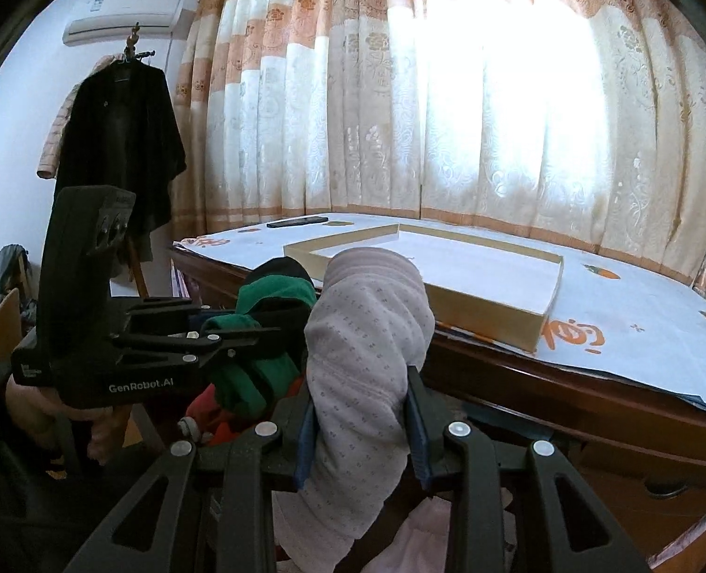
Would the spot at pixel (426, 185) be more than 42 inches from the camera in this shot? No
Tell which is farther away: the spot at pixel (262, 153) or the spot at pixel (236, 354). spot at pixel (262, 153)
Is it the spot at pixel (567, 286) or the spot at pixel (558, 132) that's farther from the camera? spot at pixel (558, 132)
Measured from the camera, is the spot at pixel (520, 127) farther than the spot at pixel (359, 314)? Yes
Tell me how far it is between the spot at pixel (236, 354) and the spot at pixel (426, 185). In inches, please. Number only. 28.6
